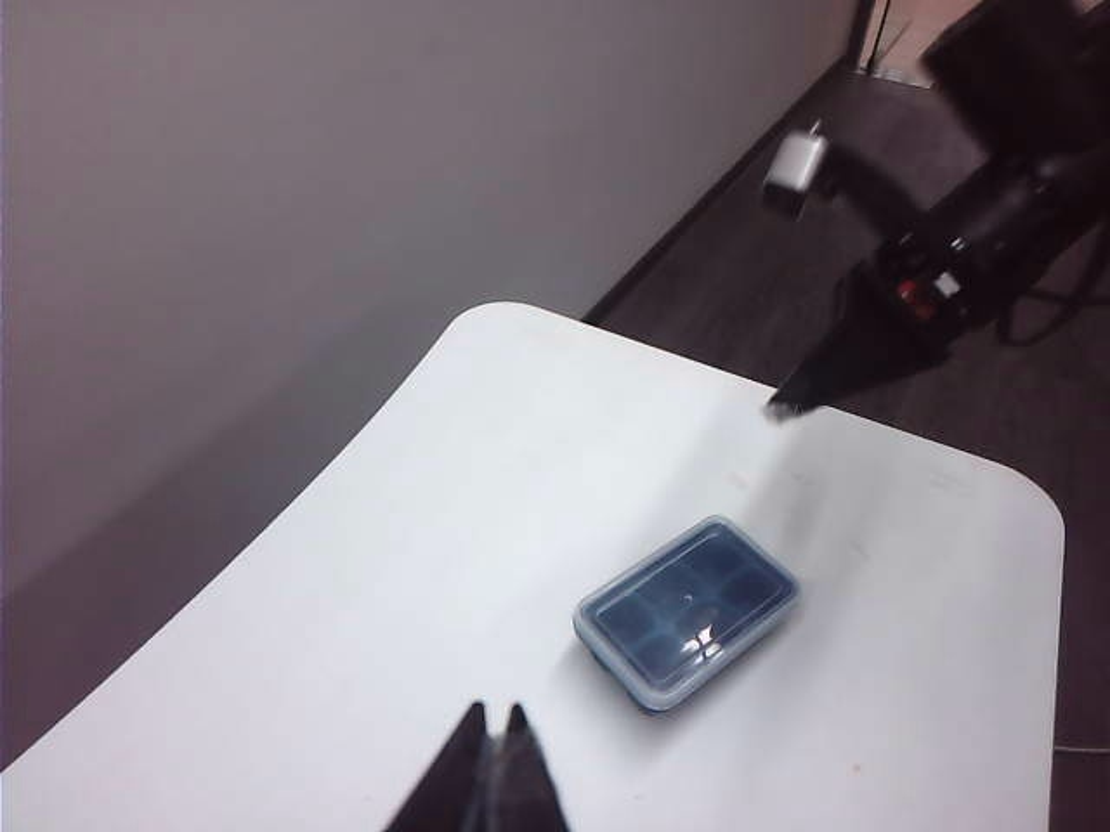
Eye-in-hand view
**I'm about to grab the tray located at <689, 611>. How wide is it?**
roughly 2.7 inches

